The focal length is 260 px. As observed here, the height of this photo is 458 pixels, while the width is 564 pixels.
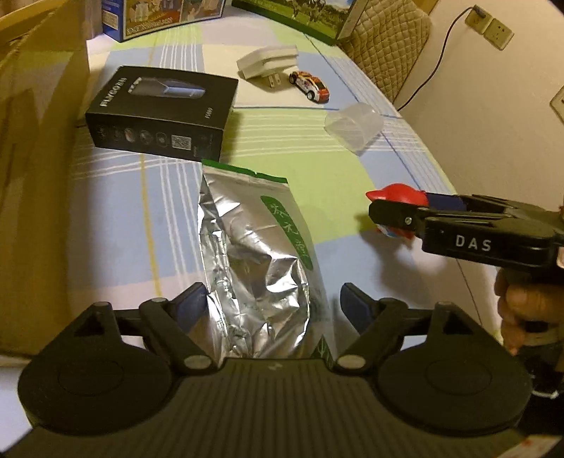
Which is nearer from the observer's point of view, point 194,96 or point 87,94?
point 194,96

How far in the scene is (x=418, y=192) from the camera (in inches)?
7.50

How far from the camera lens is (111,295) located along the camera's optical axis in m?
0.147

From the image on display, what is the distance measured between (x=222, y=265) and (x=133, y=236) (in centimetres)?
8.3

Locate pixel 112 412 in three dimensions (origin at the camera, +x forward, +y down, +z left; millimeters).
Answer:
(36, 40, 34)

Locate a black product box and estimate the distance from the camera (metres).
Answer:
[158,112], 0.182 metres

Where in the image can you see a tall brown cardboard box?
[35,140]

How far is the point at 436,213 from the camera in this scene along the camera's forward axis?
0.139 m

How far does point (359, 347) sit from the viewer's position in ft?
0.217

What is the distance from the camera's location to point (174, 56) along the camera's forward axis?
29.8 cm

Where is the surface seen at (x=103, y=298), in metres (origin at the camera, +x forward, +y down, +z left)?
(0.144, 0.050, 0.115)

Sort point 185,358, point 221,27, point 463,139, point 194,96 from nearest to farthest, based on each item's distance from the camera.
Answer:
point 185,358 < point 194,96 < point 221,27 < point 463,139

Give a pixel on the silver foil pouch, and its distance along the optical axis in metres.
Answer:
(254, 260), 0.134 metres

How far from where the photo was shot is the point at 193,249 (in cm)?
18.1

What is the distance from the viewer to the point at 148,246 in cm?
17.1

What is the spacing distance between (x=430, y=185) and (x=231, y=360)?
340 millimetres

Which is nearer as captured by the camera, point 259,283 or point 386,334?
point 386,334

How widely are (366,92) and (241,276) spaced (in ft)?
1.282

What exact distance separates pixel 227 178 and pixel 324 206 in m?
0.101

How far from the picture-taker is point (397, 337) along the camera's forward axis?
70 millimetres
